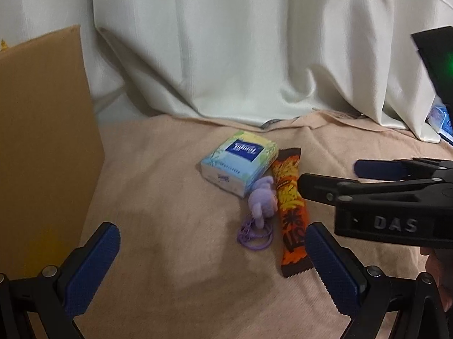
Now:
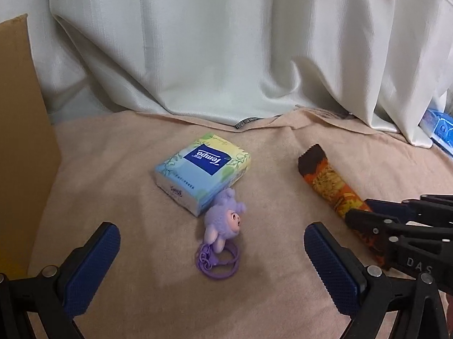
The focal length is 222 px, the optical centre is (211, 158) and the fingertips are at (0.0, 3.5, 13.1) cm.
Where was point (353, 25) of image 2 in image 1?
[358, 34]
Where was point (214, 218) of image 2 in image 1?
[260, 198]
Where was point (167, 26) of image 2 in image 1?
[200, 40]
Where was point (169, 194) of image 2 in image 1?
[215, 181]
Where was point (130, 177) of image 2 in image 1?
[175, 170]
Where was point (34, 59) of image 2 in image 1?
[85, 65]
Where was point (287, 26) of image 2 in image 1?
[301, 38]
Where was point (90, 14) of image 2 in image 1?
[133, 27]
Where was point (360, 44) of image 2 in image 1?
[366, 50]
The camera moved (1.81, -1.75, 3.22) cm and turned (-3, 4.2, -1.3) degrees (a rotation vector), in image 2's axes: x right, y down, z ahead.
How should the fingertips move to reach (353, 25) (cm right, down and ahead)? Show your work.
Match in image 1: (358, 34)
Lens distortion: too large to triangulate
Depth ~ 18.5 cm
Right of the camera ~ 16.6 cm
Down from the camera ~ -15.6 cm
Offset = (right, down, depth) - fingertips = (16.6, -15.6, 18.5) - (0.0, 3.5, 13.1) = (16.6, -19.1, 5.4) cm
Between the fingers? no
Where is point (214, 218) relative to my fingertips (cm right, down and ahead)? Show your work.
Match in image 1: (260, 198)
Lens distortion: small
Without the rotation = (260, 198) rotated by (3, -4.2, 1.3) degrees = (242, 187)
Parallax in y = 187 - 218 = -31 px
Pixels from centre = 187 - 158 = 29 px
Depth = (focal length * move down - pixels from centre * move ahead) / parallax = (222 * (-1.75) - 29 * 3.22) / (-31) = (-388.5 - 93.38) / (-31) = -481.88 / (-31) = 15.5 cm
Right of the camera = (x - centre x) * depth / focal length = (214 - 211) * 15.5 / 222 = 0.2 cm
Down from the camera = (y - centre y) * depth / focal length = (218 - 158) * 15.5 / 222 = 4.2 cm
Offset = (right, down, depth) - fingertips = (0.2, 4.2, 15.5) - (0.0, 3.5, 13.1) = (0.2, 0.7, 2.4) cm
Between the fingers? no
